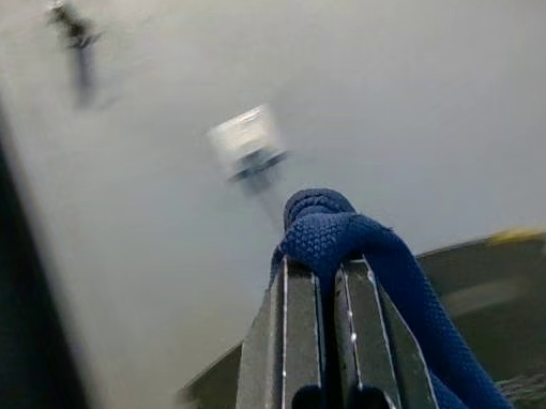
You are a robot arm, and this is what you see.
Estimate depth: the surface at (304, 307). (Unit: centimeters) 7.8 centimeters
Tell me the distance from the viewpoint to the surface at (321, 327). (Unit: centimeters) 7.5 centimeters
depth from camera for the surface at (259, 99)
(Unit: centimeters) 61.3 centimeters
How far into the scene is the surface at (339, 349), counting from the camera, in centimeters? 7.5 centimeters
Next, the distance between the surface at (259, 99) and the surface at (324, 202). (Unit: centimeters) 51.8 centimeters
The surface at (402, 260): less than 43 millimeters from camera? no
